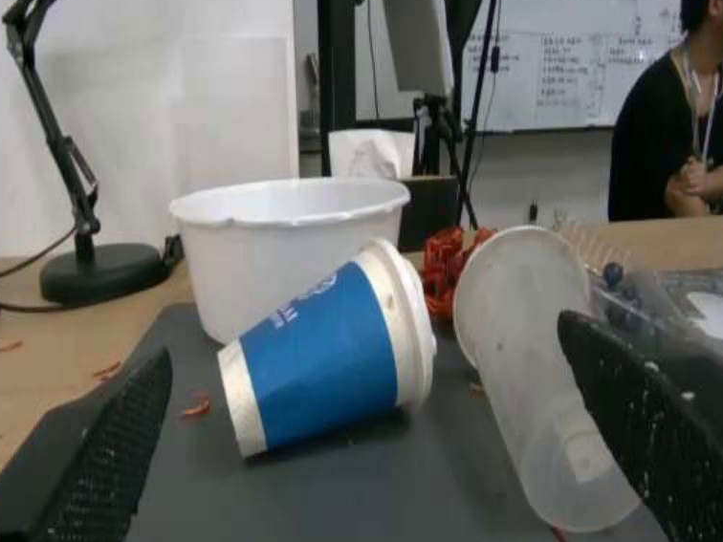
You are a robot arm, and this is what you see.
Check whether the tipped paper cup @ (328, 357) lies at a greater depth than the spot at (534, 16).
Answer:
No
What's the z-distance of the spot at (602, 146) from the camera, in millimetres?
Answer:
2935 mm
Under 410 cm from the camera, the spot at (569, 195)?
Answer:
Yes
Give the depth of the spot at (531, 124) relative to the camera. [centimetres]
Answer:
262.6 cm
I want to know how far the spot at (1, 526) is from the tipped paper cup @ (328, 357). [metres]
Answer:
0.203 m
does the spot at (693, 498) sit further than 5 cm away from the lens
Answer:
Yes
